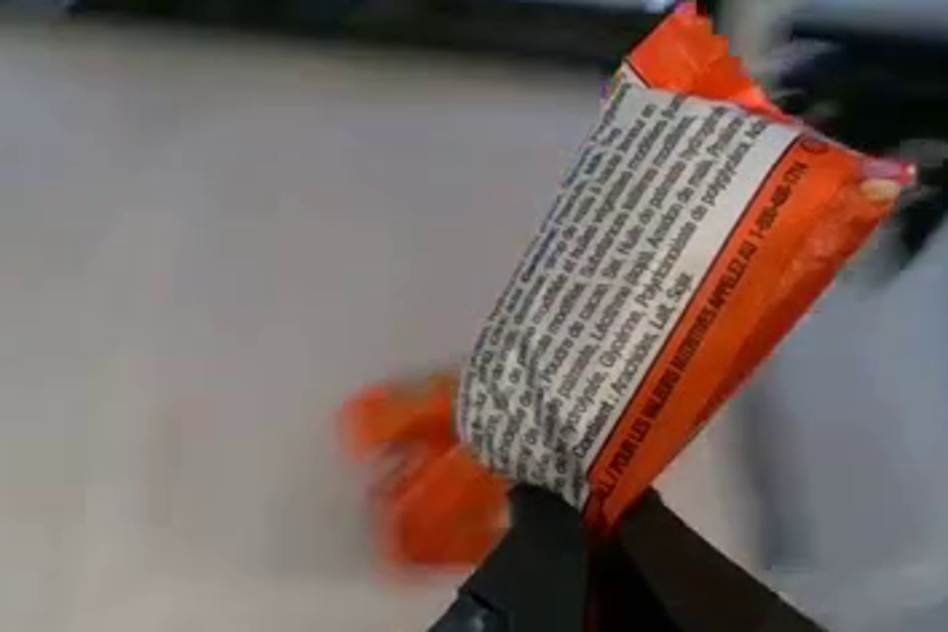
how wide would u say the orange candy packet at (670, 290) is Approx. 3.0 centimetres.
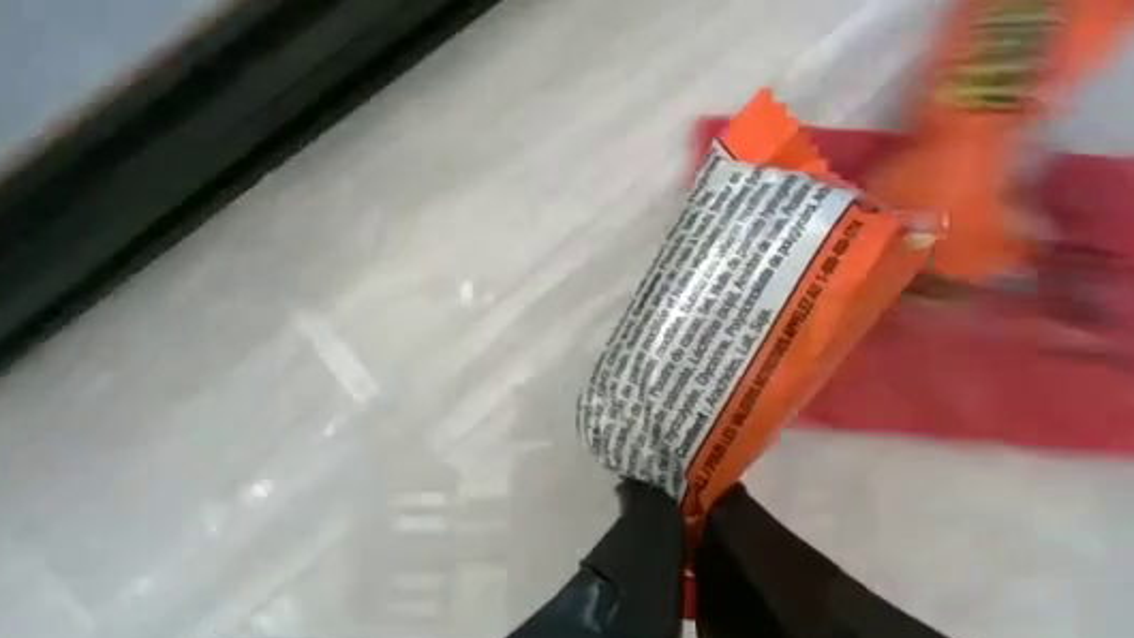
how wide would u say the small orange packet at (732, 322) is Approx. 3.0 centimetres.
